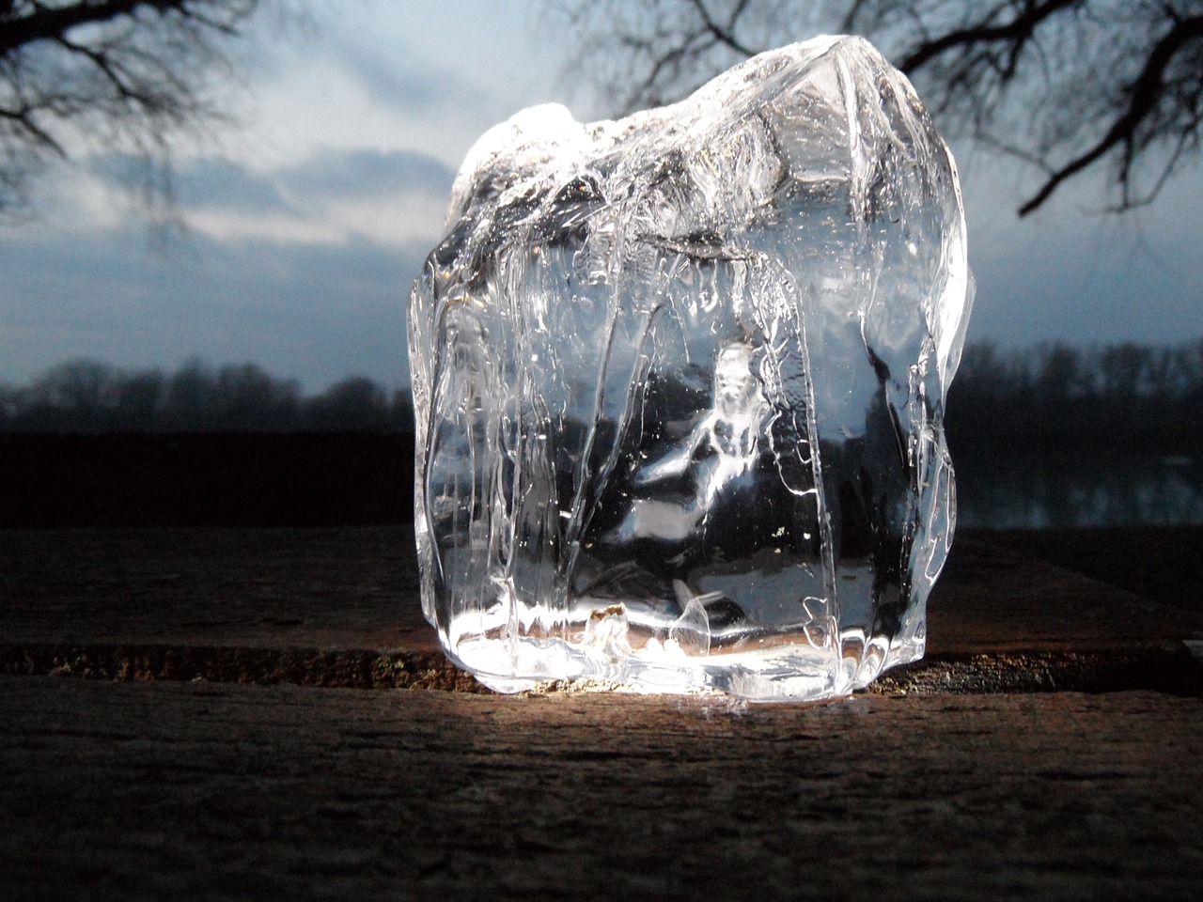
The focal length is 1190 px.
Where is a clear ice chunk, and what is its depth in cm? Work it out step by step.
Location: (693, 383)
Opposite edges: (587, 677), (823, 38)
Size in the image = √((823 - 587)² + (677 - 38)²) = 681 px
Actual size ≈ 13.5 cm
Depth = focal length × actual size / size in the image = 1190 × 13.5 / 681 = 23.6 cm
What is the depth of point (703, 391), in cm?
23.6
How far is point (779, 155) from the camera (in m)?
0.235
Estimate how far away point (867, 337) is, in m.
0.230
